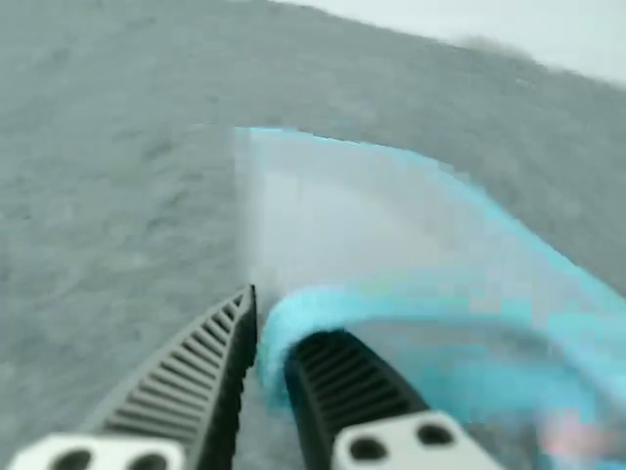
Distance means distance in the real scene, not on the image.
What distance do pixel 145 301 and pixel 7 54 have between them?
215 millimetres

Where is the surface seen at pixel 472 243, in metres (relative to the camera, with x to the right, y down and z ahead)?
(0.073, 0.003, 0.202)

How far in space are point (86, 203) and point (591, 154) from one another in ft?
1.012

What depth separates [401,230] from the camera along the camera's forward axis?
20.3 centimetres

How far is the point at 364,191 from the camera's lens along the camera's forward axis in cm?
21.4

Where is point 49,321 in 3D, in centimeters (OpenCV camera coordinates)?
(-12.4, 4.0, 20.9)

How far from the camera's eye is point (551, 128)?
0.970 ft

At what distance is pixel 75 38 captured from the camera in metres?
0.311

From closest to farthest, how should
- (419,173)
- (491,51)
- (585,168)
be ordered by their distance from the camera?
(419,173)
(585,168)
(491,51)

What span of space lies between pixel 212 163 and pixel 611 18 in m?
0.322

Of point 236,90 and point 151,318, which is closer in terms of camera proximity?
point 151,318

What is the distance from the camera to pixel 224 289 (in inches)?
8.73

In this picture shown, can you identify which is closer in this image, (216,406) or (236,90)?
(216,406)

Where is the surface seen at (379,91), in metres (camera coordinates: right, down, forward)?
(0.046, -0.100, 0.304)

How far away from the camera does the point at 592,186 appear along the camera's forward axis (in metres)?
0.272

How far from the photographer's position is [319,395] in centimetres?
9.0

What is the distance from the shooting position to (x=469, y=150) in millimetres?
281

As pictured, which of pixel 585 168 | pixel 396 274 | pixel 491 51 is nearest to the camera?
pixel 396 274

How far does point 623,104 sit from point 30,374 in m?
0.394

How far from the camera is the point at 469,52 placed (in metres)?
0.333

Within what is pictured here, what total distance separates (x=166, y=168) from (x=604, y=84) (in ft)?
1.018

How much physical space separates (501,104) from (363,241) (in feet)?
0.583
